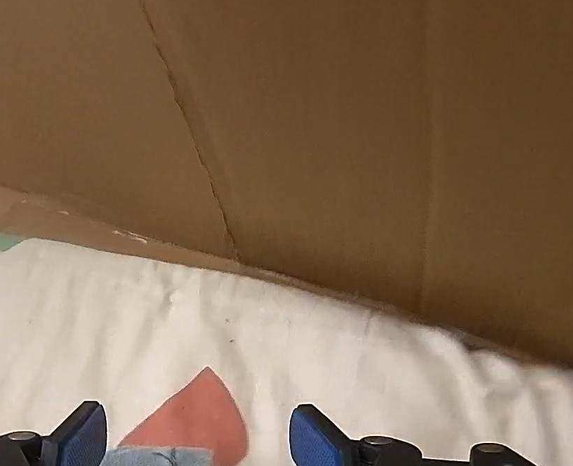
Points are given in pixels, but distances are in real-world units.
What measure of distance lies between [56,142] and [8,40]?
0.08 metres

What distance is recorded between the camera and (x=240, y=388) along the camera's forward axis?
9.27 inches

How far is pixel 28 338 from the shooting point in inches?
10.59

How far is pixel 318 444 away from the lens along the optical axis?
103 mm

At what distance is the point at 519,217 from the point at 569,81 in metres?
0.07

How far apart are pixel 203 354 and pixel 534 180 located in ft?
0.57

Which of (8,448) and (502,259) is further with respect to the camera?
(502,259)

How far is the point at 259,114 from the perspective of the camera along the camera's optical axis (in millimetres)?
222

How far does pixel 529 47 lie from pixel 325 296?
17.2cm

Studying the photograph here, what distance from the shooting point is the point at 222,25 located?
0.19m

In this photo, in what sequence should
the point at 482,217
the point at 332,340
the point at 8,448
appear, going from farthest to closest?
the point at 332,340 > the point at 482,217 > the point at 8,448

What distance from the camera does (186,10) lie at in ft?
0.64

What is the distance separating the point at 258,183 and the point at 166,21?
0.09 m

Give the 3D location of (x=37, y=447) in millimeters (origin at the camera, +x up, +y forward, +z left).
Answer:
(-39, 81, 45)

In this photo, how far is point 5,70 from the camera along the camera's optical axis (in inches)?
12.16

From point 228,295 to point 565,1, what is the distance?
8.62 inches

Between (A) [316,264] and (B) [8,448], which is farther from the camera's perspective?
(A) [316,264]

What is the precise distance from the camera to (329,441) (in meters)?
0.10

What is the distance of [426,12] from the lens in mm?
149

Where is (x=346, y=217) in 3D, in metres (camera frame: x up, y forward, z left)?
(0.008, 0.244, -0.029)

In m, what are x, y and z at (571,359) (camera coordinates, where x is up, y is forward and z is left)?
(-0.058, 0.226, -0.146)

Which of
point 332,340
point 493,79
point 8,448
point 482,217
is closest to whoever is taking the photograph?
point 8,448

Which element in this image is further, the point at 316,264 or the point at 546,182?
the point at 316,264
